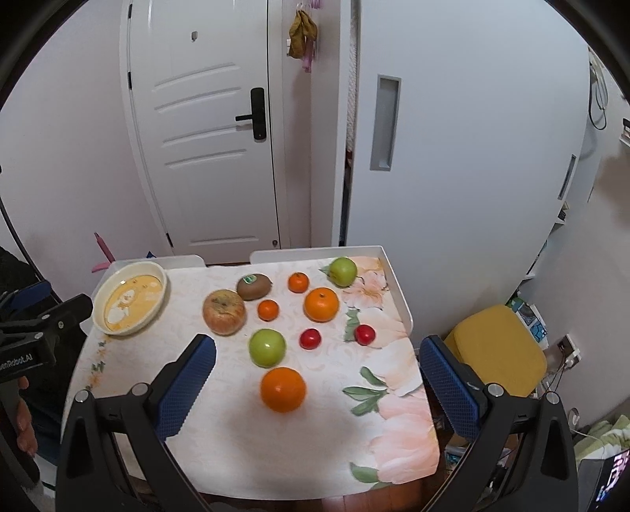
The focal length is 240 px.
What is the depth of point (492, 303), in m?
0.904
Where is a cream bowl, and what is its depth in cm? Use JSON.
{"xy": [129, 298], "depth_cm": 40.6}
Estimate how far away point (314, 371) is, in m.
0.328
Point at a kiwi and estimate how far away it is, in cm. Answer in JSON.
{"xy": [254, 286], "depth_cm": 41.0}
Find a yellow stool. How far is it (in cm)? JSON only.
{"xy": [500, 350], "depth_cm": 64.5}
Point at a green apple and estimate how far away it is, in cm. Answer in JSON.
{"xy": [267, 346], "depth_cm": 31.1}
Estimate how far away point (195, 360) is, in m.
0.087
